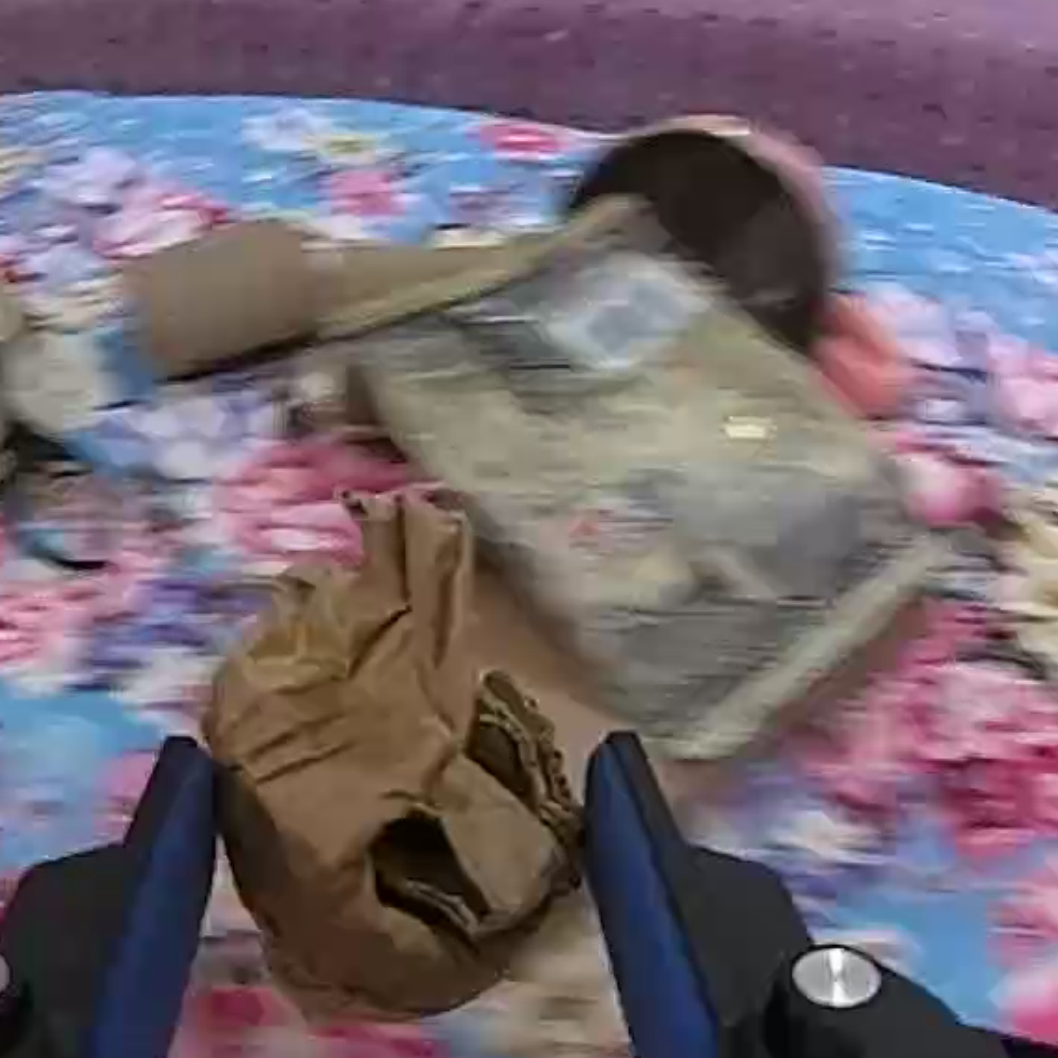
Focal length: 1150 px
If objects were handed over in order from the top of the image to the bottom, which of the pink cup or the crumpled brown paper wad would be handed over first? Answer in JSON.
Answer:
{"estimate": "the pink cup"}
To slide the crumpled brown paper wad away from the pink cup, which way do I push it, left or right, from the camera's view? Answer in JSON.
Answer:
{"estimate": "left"}
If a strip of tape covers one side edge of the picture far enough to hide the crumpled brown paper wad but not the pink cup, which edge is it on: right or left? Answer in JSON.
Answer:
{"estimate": "left"}
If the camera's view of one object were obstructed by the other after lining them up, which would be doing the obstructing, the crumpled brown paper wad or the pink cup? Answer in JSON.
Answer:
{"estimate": "the crumpled brown paper wad"}
